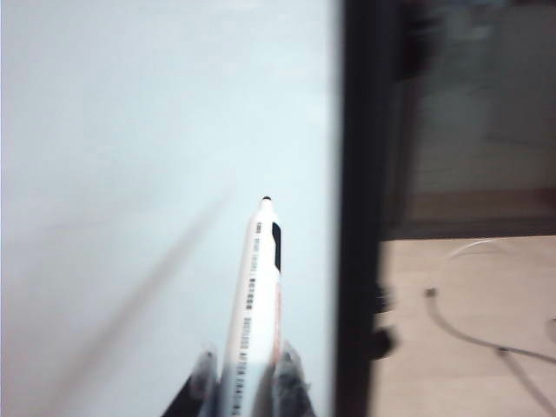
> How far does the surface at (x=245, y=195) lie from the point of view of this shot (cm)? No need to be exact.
The surface at (x=245, y=195) sits about 27 centimetres away.
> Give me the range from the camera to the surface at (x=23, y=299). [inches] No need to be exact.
Roughly 12 inches from the viewpoint.
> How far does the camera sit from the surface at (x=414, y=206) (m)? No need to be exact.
Roughly 2.32 metres from the viewpoint.
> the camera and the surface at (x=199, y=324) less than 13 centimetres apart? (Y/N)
N
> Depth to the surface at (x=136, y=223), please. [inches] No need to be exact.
The camera is 11 inches from the surface at (x=136, y=223).
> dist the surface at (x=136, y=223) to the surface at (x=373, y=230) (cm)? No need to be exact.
16 centimetres or so.
